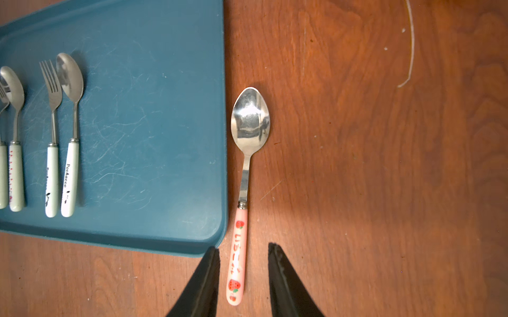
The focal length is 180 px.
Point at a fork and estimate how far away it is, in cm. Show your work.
Location: (50, 76)
Endpoints: (49, 60), (56, 214)
Apparent span = √((56 − 49)² + (214 − 60)²) = 154 px
Real span ≈ 17.9 cm
Depth = focal length × real span / apparent span = 180 × 17.9 / 154 = 20.9 cm
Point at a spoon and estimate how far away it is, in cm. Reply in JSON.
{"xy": [249, 116], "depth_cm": 14.5}
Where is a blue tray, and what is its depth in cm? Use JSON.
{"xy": [147, 47], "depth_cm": 18.8}
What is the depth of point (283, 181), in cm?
15.2
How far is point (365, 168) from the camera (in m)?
0.137
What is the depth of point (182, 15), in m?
0.178
